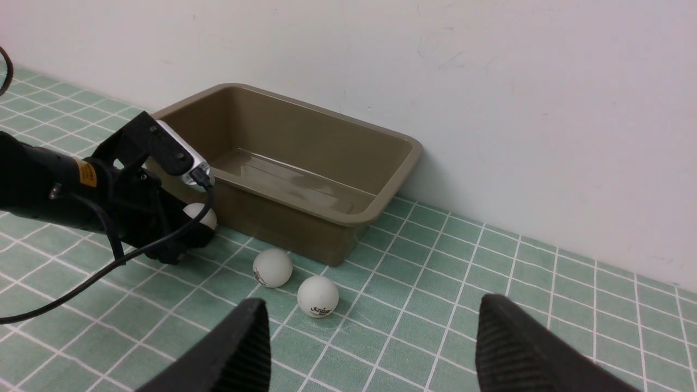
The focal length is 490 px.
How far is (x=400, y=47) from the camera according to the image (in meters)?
0.561

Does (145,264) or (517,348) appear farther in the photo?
(145,264)

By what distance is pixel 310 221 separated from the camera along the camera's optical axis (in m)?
0.501

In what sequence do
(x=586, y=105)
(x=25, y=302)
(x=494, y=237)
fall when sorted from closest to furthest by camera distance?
1. (x=25, y=302)
2. (x=586, y=105)
3. (x=494, y=237)

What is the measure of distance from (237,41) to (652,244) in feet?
1.866

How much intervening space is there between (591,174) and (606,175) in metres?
0.015

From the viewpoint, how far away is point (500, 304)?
0.108 meters

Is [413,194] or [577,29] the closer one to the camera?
[577,29]

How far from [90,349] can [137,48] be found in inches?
18.89

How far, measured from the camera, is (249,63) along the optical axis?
2.156 ft

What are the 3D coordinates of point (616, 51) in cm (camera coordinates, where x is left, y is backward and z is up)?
(-24.8, -48.1, 14.9)

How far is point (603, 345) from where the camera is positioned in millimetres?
499

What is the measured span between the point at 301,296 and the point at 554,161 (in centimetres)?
32.5

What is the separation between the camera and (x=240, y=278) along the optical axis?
51.1 centimetres

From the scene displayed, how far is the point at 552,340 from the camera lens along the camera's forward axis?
93 mm

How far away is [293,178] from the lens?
67.2 centimetres

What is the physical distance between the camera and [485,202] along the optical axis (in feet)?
2.078

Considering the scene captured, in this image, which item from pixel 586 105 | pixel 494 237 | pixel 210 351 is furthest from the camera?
pixel 494 237

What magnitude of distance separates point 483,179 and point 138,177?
393 mm

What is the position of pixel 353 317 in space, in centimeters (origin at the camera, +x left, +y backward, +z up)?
(0.6, -48.4, -11.0)

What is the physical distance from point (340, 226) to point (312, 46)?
24.9 centimetres

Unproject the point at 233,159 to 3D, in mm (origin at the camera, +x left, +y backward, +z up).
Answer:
(178, -695, 64)
